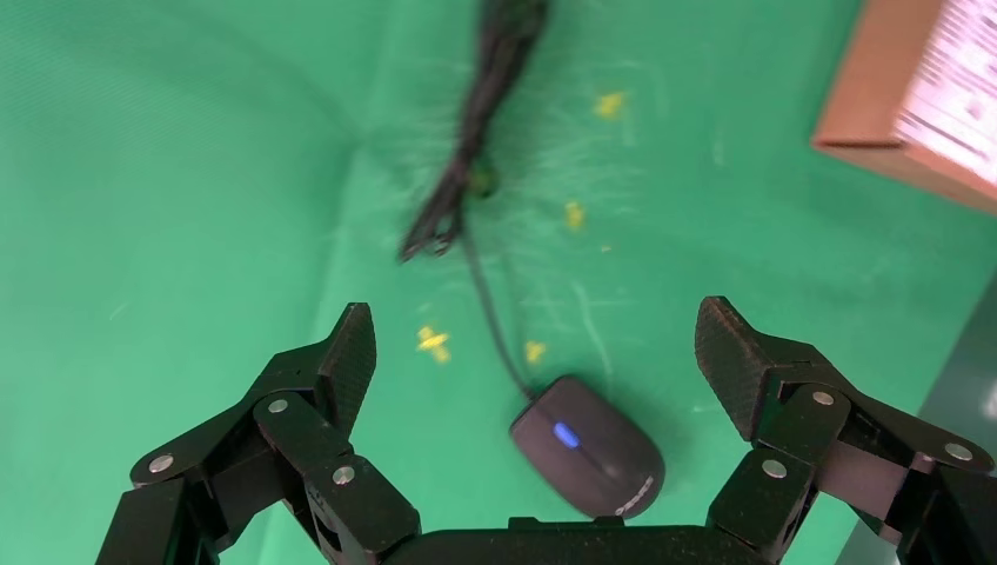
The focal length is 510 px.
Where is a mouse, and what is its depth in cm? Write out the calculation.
Location: (589, 447)
Opposite edges: (554, 489), (627, 416)
Size in the image = √((627 − 554)² + (489 − 416)²) = 103 px
Physical size ≈ 5.9 cm
Distance from the camera = focal length × physical size / size in the image = 510 × 5.9 / 103 = 29.2 cm
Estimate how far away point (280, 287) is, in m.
0.242
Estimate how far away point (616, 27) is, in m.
0.251
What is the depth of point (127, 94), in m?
0.206
